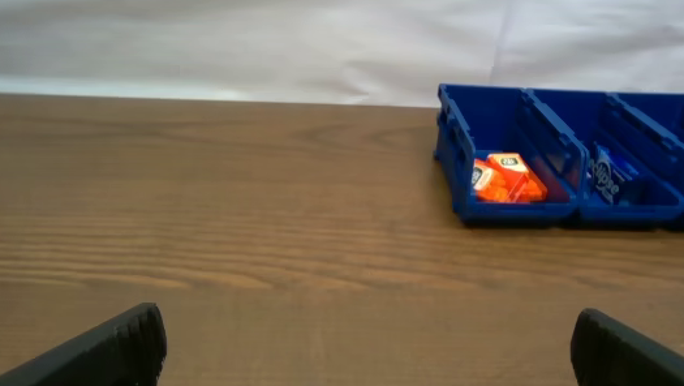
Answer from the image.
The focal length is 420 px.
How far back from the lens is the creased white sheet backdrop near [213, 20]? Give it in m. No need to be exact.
0.53 m
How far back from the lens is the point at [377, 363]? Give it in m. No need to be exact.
0.27 m
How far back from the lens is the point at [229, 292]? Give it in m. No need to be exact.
0.31 m
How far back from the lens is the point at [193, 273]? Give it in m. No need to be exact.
0.33 m
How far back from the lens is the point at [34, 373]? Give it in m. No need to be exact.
0.07 m
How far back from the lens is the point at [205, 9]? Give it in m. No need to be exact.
0.52 m
